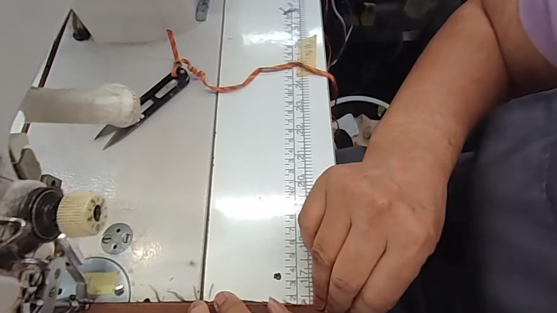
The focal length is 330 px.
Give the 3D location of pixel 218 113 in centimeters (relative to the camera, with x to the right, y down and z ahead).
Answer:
(-5.6, -4.0, 30.7)

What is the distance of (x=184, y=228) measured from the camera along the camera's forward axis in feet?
0.874

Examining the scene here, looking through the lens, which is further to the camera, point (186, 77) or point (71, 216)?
point (186, 77)

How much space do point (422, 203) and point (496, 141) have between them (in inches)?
4.07

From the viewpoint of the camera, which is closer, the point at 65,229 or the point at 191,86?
the point at 65,229

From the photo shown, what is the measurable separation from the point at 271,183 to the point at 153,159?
10.9 centimetres

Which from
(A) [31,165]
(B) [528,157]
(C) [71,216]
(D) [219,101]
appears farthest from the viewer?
(D) [219,101]

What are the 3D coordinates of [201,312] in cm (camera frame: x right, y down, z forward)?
(-5.1, 10.2, 21.6)

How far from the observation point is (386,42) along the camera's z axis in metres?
1.024

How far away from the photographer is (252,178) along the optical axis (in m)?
0.280

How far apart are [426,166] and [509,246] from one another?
0.069 metres

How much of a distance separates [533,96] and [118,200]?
33.6cm

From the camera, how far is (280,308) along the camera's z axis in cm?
22.3

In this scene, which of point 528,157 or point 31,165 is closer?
point 31,165

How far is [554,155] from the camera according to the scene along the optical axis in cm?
20.1

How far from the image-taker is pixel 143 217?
27.2cm

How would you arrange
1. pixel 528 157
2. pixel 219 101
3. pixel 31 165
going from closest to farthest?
pixel 31 165, pixel 528 157, pixel 219 101

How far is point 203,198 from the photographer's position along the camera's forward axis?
0.277 m

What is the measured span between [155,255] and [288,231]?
0.346 feet

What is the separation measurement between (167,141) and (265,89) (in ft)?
0.341

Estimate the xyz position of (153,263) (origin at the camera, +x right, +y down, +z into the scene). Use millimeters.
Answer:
(-96, 82, 254)

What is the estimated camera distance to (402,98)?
28.2cm

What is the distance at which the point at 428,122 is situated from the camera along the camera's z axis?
0.255m
